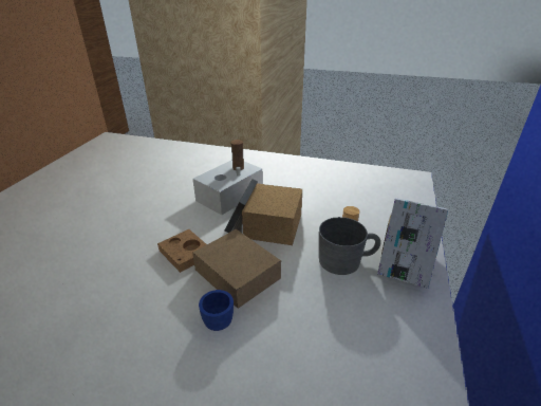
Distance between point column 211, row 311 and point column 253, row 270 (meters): 0.087
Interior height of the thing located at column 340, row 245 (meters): 0.060
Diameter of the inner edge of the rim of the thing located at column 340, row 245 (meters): 0.078
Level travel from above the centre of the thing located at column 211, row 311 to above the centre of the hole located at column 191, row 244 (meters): 0.164
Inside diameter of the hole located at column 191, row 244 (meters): 0.031
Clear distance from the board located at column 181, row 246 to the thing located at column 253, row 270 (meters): 0.011
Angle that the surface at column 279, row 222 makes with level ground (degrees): 89
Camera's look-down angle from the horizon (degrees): 33
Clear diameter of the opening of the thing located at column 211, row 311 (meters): 0.040
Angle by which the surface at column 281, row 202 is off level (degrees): 0
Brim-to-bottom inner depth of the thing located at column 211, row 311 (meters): 0.029
